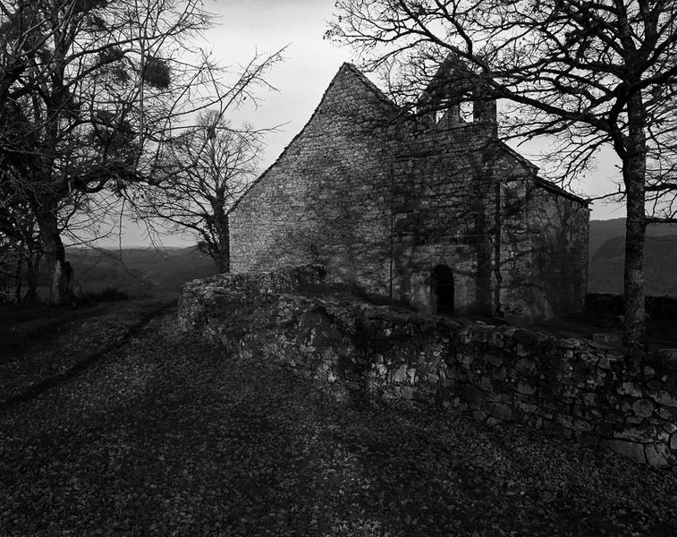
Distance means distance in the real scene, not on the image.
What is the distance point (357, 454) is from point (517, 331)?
291 centimetres

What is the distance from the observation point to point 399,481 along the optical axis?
15.7 ft

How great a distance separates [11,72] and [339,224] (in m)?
11.8

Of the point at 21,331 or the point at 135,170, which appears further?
the point at 21,331

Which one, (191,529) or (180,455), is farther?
(180,455)

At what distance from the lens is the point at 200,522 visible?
418 centimetres

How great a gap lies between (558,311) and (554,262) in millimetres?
1855

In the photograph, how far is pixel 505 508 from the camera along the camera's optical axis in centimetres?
434

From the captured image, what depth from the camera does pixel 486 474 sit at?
493 centimetres

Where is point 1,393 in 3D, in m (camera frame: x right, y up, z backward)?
(-6.52, -2.41, -7.50)

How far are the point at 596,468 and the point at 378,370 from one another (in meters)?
3.40

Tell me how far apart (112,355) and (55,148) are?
18.6 ft

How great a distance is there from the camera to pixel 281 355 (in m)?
8.33

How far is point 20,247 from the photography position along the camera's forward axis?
5.08m

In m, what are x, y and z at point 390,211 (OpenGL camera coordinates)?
(1.93, 2.12, -14.45)

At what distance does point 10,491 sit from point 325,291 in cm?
1047

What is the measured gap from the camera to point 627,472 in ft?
15.5

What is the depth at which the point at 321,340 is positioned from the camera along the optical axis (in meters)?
7.87

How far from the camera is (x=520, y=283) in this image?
39.2ft

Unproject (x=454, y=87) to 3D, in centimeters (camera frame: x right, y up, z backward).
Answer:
(271, 422, -903)

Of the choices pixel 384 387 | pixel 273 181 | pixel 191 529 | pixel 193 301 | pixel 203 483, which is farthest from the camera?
pixel 273 181

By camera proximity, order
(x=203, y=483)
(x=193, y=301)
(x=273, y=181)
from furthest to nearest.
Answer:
(x=273, y=181) > (x=193, y=301) > (x=203, y=483)

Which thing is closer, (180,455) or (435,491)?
(435,491)
